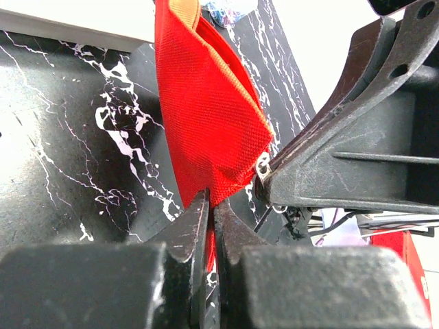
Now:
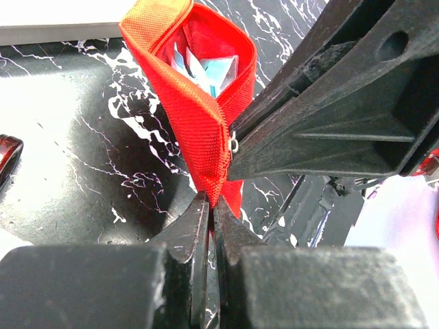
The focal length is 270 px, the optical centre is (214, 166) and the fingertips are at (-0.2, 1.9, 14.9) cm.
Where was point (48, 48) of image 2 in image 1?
[43, 43]
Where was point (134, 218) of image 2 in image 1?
[103, 237]
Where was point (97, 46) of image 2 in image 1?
[94, 54]
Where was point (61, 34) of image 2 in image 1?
[61, 33]
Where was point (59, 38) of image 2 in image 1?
[58, 37]
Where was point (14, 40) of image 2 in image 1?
[10, 27]
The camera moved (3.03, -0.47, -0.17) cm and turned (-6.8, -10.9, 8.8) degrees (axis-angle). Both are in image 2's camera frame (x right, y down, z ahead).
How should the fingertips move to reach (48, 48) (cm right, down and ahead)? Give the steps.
In image 1: (43, 43)
Lens distortion: small
Without the rotation = (43, 43) rotated by (6.8, 10.9, -8.8) degrees = (83, 40)
Parallax in x = 83 − 48 = 35 px
Pixels from centre = 83 − 214 = -131 px
Depth = (focal length × move right − pixels from centre × move ahead) / parallax = (270 × 3.03 − (-131) × (-0.17)) / 35 = (818.1 − 22.27) / 35 = 795.83 / 35 = 22.7 cm
Right of the camera ≈ -14.2 cm
Down from the camera ≈ -10.1 cm
Offset = (right, down, depth) − fingertips = (-14.2, -10.1, 22.7) − (-0.2, 1.9, 14.9) = (-14.0, -12.0, 7.8) cm
Between the fingers? no
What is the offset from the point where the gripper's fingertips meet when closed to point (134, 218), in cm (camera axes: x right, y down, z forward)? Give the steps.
In image 1: (103, 237)
Lens distortion: small
Without the rotation = (103, 237) rotated by (6.8, 10.9, -8.8) degrees = (170, 212)
Parallax in x = 170 − 134 = 36 px
Pixels from centre = 170 − 214 = -44 px
Depth = (focal length × move right − pixels from centre × move ahead) / parallax = (270 × 3.03 − (-44) × (-0.17)) / 36 = (818.1 − 7.48) / 36 = 810.62 / 36 = 22.5 cm
Right of the camera = (x − centre x) × depth / focal length = (134 − 214) × 22.5 / 270 = -6.7 cm
Down from the camera = (y − centre y) × depth / focal length = (218 − 166) × 22.5 / 270 = 4.3 cm
Offset = (right, down, depth) − fingertips = (-6.7, 4.3, 22.5) − (-0.2, 1.9, 14.9) = (-6.5, 2.4, 7.6) cm
Between the fingers? no
